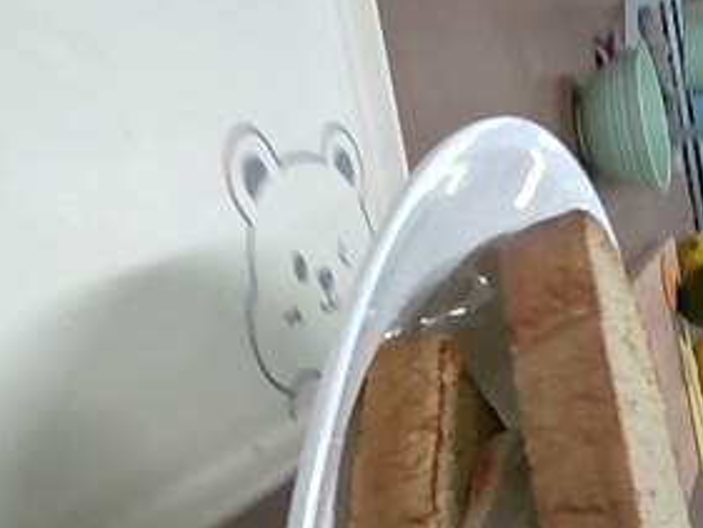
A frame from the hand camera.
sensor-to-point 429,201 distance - 194 mm
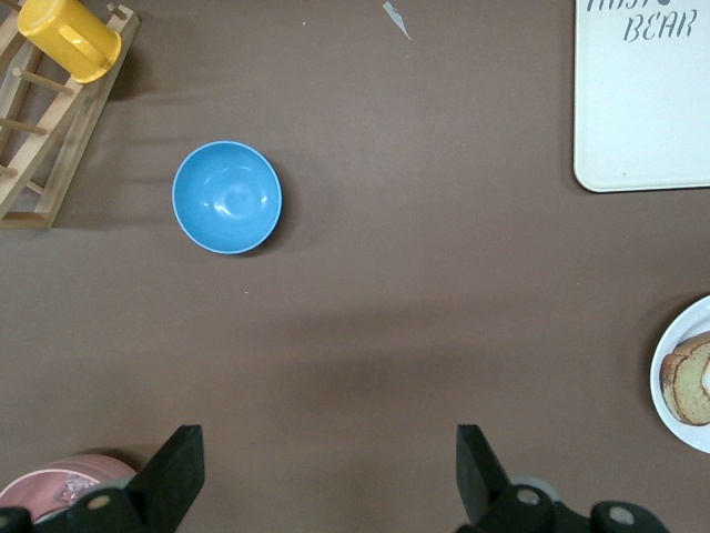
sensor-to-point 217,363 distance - 598 mm
